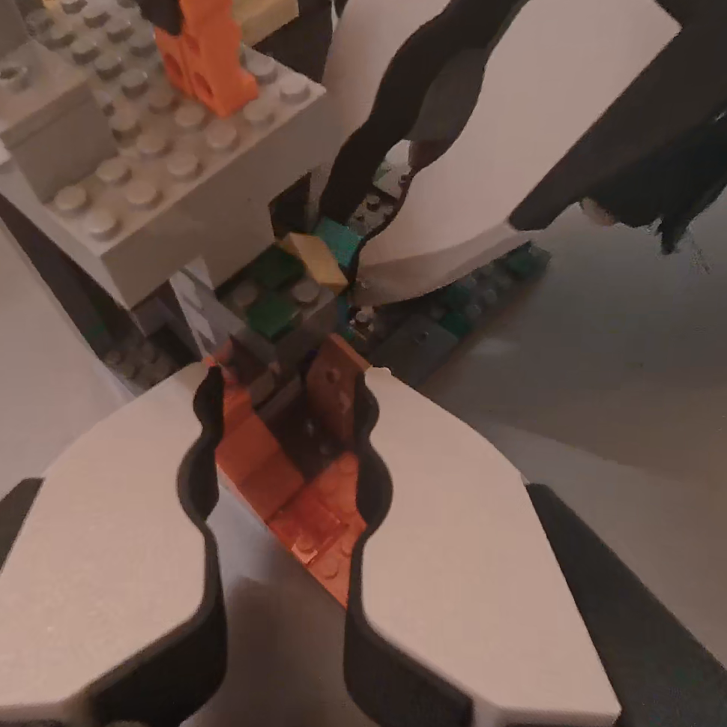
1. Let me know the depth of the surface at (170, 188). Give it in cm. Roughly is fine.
9 centimeters.
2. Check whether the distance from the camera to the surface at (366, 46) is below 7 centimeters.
Nope.
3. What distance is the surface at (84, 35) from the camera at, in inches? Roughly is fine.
4 inches.
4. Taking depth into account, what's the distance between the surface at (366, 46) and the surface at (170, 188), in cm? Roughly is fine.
8 centimeters.
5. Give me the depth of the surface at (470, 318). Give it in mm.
194 millimeters.
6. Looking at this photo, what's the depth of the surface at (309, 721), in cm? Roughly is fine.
14 centimeters.
